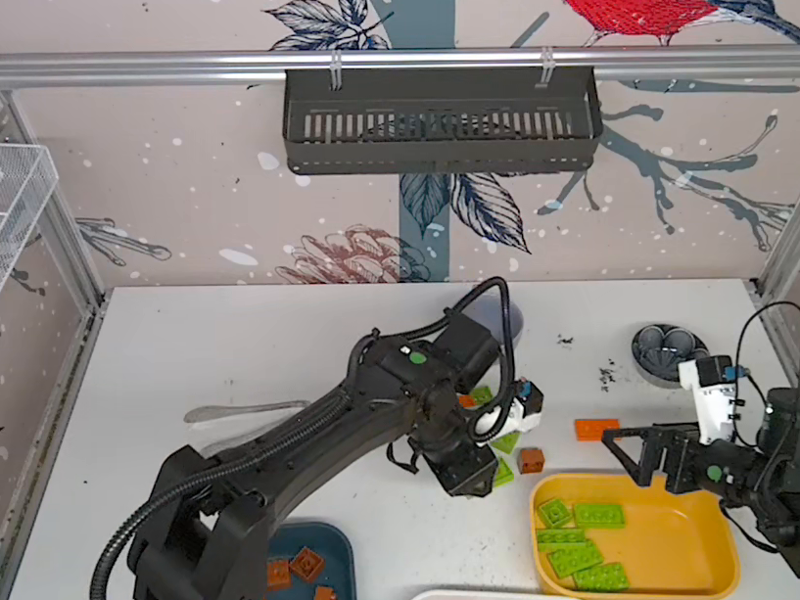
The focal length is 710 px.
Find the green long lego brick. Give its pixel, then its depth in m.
(612, 575), 0.898 m
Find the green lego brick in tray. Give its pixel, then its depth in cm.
(570, 558), 90.8 cm
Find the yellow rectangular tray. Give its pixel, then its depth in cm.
(675, 548), 93.2 cm
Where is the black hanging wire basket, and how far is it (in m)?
(361, 122), 1.104 m
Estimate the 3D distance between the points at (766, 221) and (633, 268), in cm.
22.4
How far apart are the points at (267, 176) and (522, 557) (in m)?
0.69
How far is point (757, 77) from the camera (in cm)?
101.5
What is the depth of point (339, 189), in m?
1.15
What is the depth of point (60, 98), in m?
1.03
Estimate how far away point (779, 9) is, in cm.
93.5
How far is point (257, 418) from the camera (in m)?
1.07
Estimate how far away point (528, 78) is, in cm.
96.3
